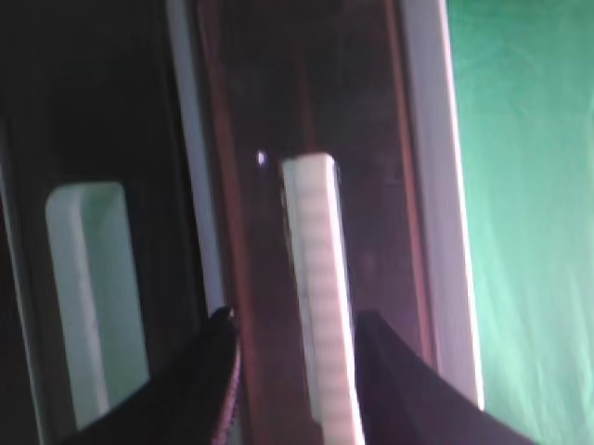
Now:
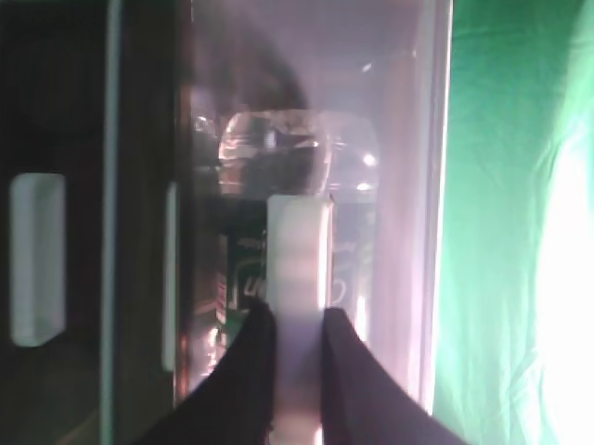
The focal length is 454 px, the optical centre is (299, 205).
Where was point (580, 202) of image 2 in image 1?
out of view
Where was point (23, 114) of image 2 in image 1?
out of view
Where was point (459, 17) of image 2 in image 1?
out of view
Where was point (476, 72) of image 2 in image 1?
[499, 4]
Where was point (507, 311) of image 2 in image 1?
[579, 299]
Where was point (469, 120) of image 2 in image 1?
[497, 66]
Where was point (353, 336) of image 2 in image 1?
on the gripper
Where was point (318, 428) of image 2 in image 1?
moved
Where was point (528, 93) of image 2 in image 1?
[570, 18]
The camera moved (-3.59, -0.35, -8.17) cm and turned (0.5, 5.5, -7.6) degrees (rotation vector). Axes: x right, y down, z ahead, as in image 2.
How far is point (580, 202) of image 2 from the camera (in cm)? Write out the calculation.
In image 1: out of view, so can't triangulate
Depth by eye ≈ 45.2 cm
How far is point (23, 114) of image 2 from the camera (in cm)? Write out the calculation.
In image 1: out of view, so can't triangulate
Depth by eye ≈ 28.3 cm
